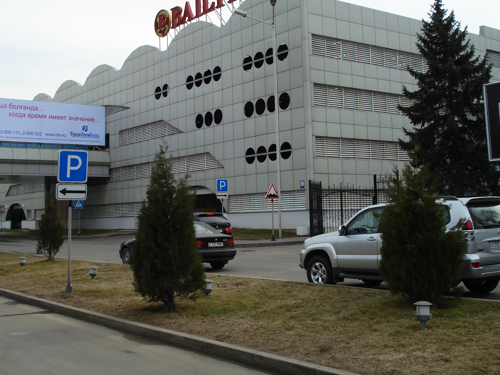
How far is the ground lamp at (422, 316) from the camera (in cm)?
656.6
